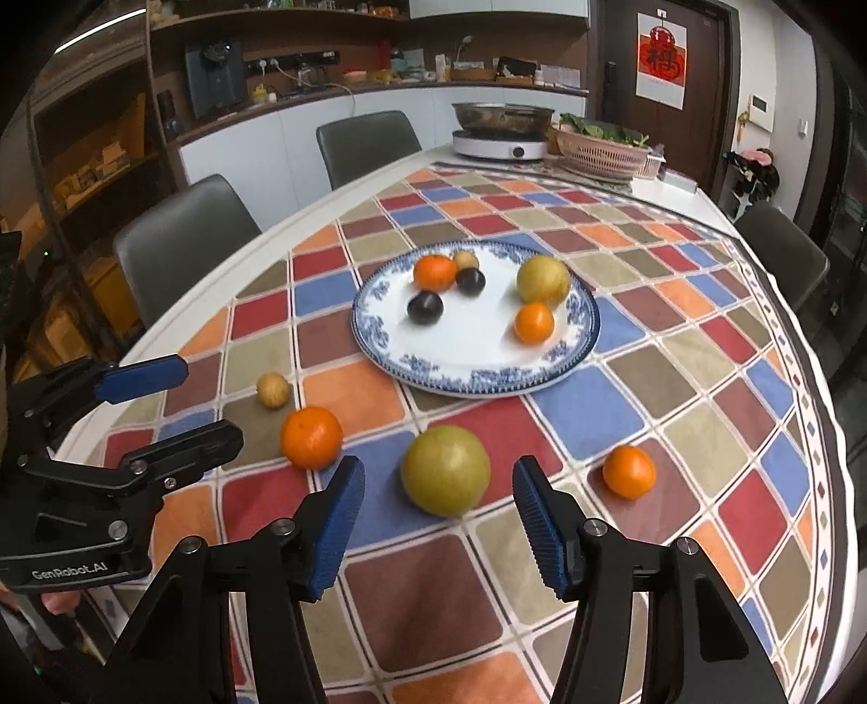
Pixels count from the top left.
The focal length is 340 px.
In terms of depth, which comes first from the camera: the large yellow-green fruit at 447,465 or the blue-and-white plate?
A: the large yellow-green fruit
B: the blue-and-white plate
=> A
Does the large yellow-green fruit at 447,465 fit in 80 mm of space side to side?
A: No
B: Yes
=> B
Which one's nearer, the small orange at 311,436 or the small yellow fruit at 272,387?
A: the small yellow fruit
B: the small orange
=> B
